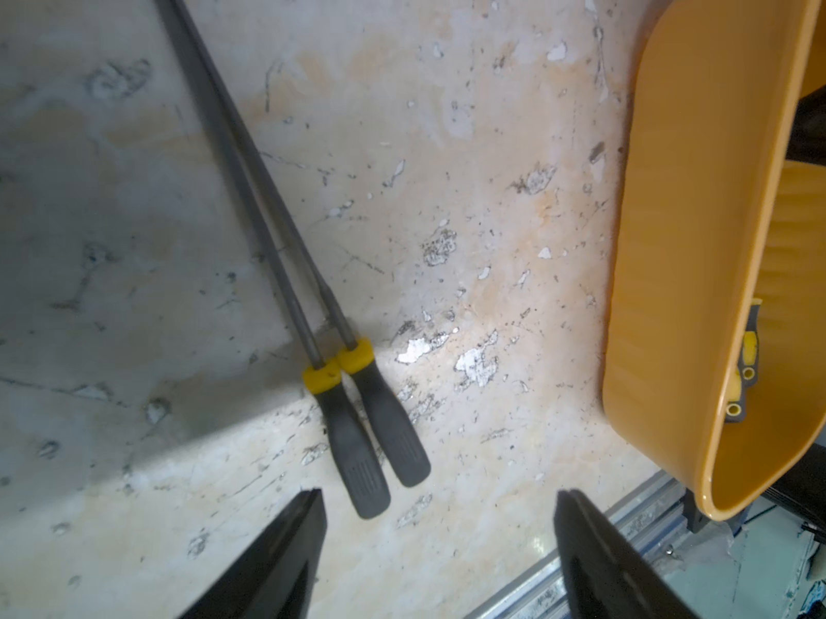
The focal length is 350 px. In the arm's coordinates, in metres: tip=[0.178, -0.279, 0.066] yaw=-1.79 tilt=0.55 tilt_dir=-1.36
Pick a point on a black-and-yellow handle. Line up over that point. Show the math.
Black-and-yellow handle: at (395, 433)
Spot straight below the gripper: (398, 435)
Error right in the image ≈ -0.001 m
Error up in the image ≈ 0.001 m
Image right, in the arm's axes = (cos(yaw), sin(yaw)) = (cos(-1.79), sin(-1.79)) = (-0.217, -0.976)
Image up, in the arm's axes = (-sin(yaw), cos(yaw)) = (0.976, -0.217)
Move = error right × image right + error up × image up = -0.001 × (-0.217, -0.976) + 0.001 × (0.976, -0.217) = (0.001, 0.001) m
Goal = tip + move = (0.178, -0.279) + (0.001, 0.001) = (0.179, -0.278) m
Distance to move = √(0.001² + 0.001²) = 0.001 m
Lined up already (within 0.02 m)? 0.001 < 0.02, so yes
